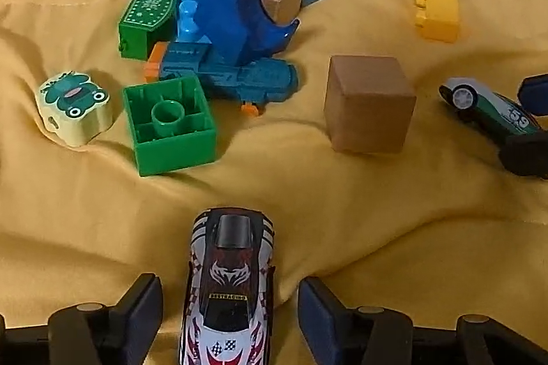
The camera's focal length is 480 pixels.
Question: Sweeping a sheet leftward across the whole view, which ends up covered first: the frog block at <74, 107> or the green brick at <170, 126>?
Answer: the green brick

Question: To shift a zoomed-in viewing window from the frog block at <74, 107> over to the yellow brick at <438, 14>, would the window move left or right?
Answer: right

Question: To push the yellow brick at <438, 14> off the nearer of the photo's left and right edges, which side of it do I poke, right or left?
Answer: left

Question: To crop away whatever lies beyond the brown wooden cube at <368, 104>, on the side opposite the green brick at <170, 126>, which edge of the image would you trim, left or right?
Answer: right

